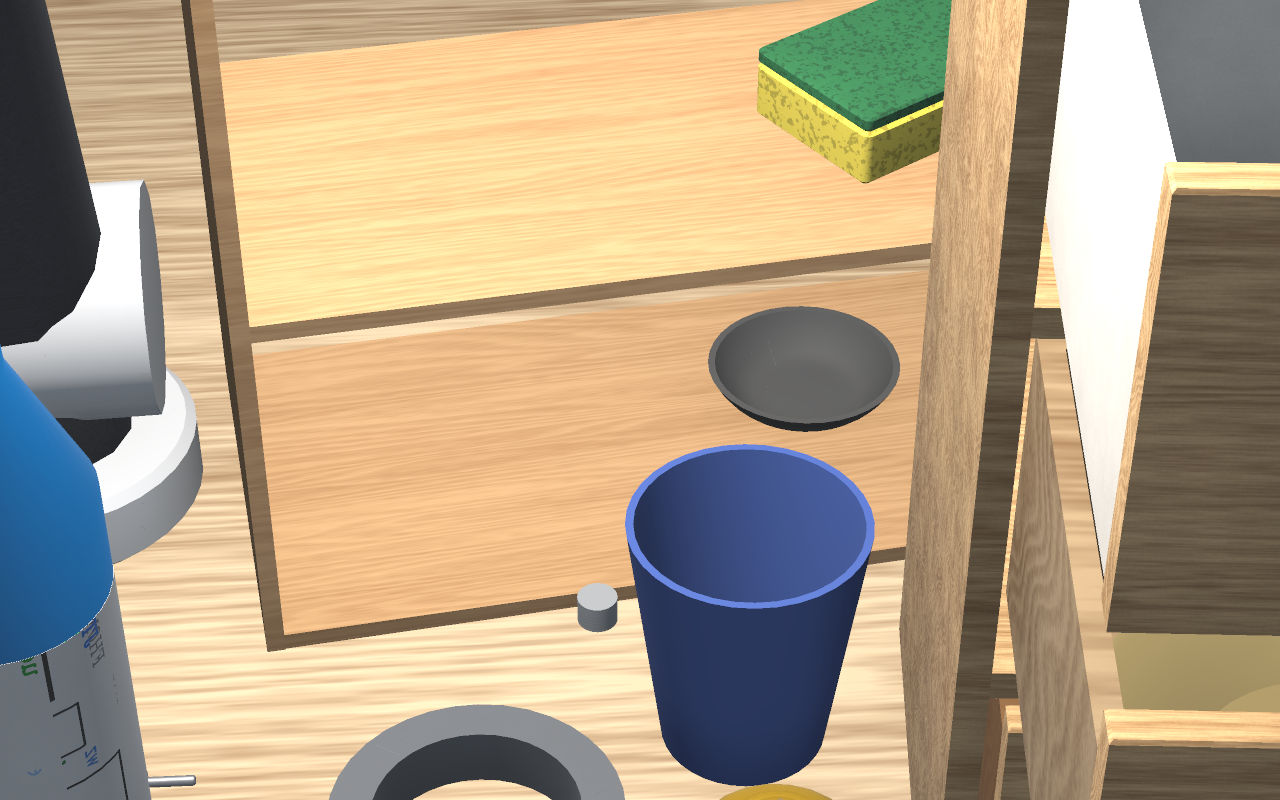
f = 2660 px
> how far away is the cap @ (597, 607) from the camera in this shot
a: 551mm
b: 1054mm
b
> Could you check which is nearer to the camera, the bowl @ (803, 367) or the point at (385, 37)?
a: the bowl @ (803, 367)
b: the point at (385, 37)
a
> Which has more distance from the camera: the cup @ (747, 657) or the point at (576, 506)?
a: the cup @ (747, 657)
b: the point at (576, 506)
b
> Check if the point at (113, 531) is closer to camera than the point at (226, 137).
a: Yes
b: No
b
